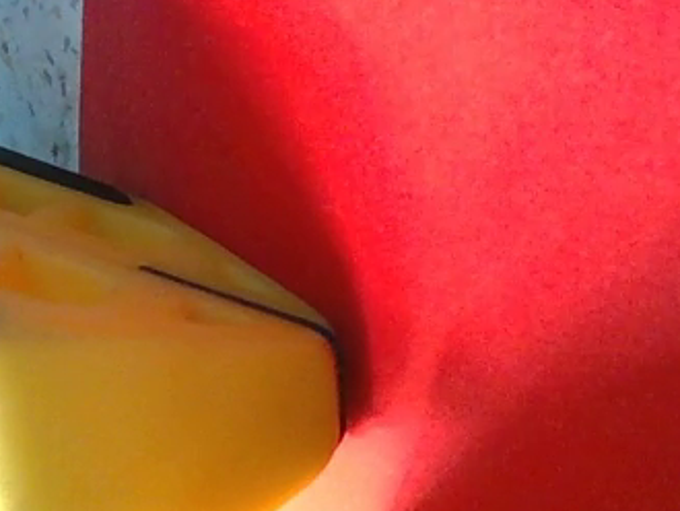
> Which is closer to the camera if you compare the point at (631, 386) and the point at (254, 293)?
The point at (631, 386)
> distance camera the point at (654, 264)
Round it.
6 centimeters
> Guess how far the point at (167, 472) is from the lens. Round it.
7 centimeters
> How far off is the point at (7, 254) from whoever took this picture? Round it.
8 centimeters
